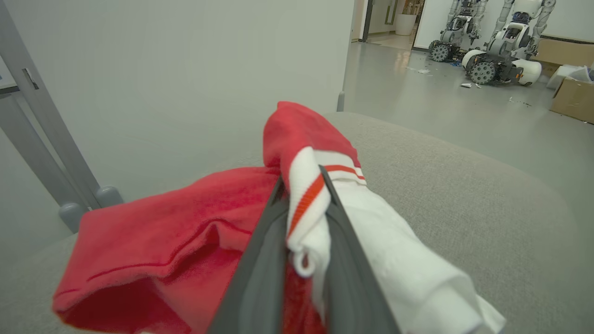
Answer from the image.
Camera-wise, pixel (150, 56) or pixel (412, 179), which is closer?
Of pixel (150, 56) and pixel (412, 179), the shallower in depth is pixel (412, 179).
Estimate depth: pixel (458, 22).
Pixel (458, 22) lies at roughly 112.6 inches from the camera.
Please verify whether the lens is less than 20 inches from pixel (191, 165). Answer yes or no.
no
